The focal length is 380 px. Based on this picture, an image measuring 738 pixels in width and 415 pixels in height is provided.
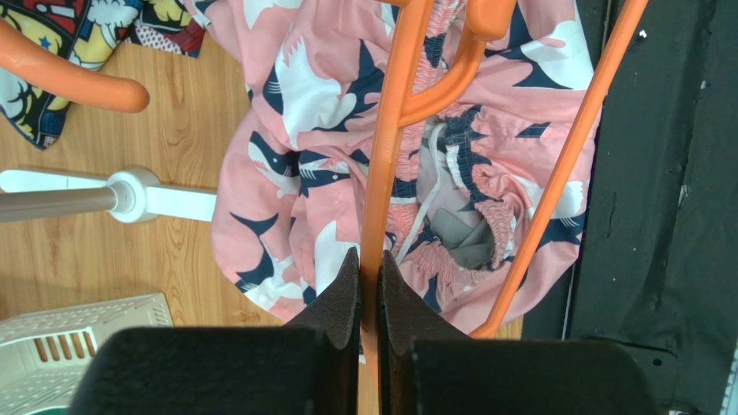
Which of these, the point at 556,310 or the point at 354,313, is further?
the point at 556,310

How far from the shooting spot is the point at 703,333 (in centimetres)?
29.4

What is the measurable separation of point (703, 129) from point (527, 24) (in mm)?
151

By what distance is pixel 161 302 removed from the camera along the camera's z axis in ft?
1.438

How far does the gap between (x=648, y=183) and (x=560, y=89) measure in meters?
0.105

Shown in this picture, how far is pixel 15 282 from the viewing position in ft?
1.671

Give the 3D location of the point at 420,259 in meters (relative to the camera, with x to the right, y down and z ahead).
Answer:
(0.039, 0.041, 0.314)

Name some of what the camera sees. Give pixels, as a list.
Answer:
- hanger (387,173)

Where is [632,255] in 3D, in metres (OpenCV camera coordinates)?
(0.209, 0.036, 0.300)

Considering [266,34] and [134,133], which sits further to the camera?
[134,133]

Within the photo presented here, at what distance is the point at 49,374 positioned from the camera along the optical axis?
0.502m

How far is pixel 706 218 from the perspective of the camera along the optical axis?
28.0 cm

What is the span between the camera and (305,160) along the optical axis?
29.8 centimetres

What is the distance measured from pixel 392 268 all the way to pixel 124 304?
0.435 m

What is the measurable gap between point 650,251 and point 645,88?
0.127 metres

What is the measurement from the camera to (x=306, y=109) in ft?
0.903

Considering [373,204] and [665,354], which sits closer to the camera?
[373,204]

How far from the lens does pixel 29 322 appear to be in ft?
1.497
